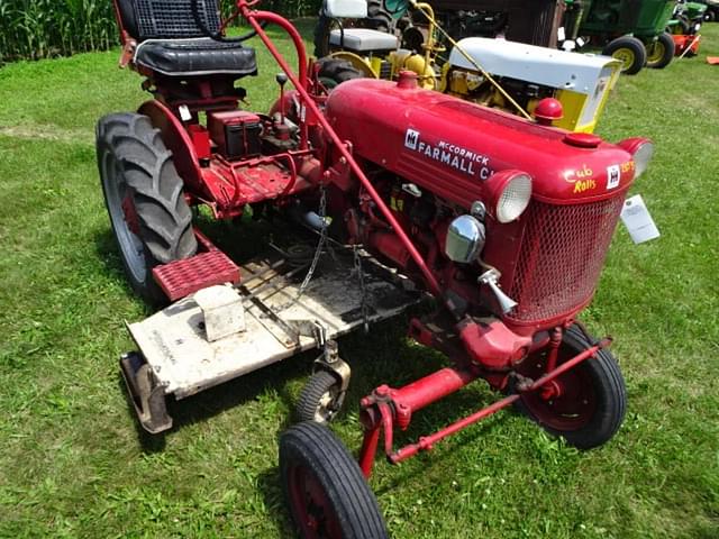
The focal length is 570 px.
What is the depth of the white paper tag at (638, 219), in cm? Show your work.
Edges: (626, 198), (648, 241)
True size ~ 19.2 cm
Size in the image = sqrt((648 - 626)**2 + (241 - 198)**2) = 48 px
Depth = focal length * true size / size in the image = 570 * 19.2 / 48 = 228.0 cm
